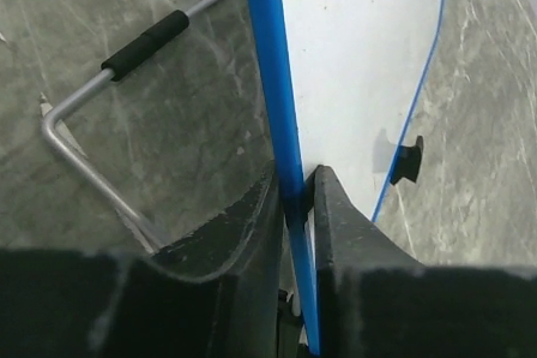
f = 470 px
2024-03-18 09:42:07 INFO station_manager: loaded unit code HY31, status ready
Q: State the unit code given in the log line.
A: The unit code in the log line is HY31.
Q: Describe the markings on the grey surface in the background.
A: The grey surface has pale streaks and mottled patches across it.
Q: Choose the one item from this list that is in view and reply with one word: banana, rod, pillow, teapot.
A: Rod
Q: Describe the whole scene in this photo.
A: A dark gripper is closed around the blue edge of a white panel, above a grey, streaked surface. A bent metal rod with a black grip lies to the left, and a small black piece sticks out from the panel's right side.
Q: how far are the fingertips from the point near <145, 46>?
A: approximately 4.8 in
